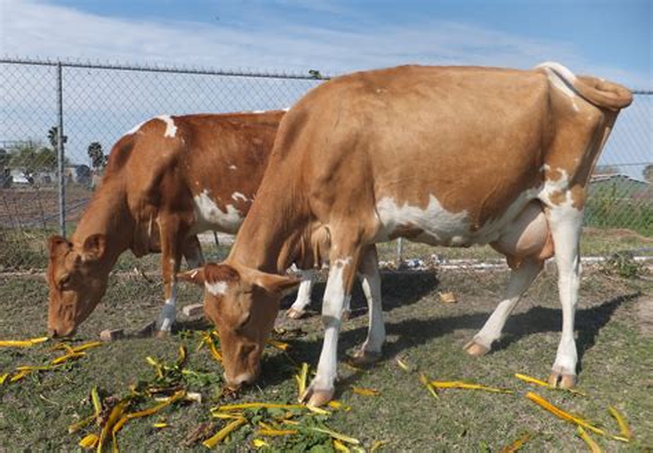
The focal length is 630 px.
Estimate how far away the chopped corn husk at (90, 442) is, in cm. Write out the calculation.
Endpoints: (79, 441), (98, 441)
Physical span ≈ 12.5 cm
Span in the image = 98 − 79 = 19 px
Distance = focal length × physical span / span in the image = 630 × 12.5 / 19 = 414.5 cm
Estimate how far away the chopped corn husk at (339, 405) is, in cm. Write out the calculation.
Endpoints: (327, 406), (351, 407)
Physical span ≈ 16.7 cm
Span in the image = √((351 − 327)² + (407 − 406)²) = 24 px
Distance = focal length × physical span / span in the image = 630 × 16.7 / 24 = 438.4 cm
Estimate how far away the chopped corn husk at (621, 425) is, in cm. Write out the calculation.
Endpoints: (613, 406), (628, 441)
Physical span ≈ 25.4 cm
Span in the image = √((628 − 613)² + (441 − 406)²) = 38 px
Distance = focal length × physical span / span in the image = 630 × 25.4 / 38 = 421.1 cm
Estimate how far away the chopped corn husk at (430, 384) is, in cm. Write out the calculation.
Endpoints: (419, 373), (439, 397)
Physical span ≈ 23.1 cm
Span in the image = √((439 − 419)² + (397 − 373)²) = 31 px
Distance = focal length × physical span / span in the image = 630 × 23.1 / 31 = 469.5 cm
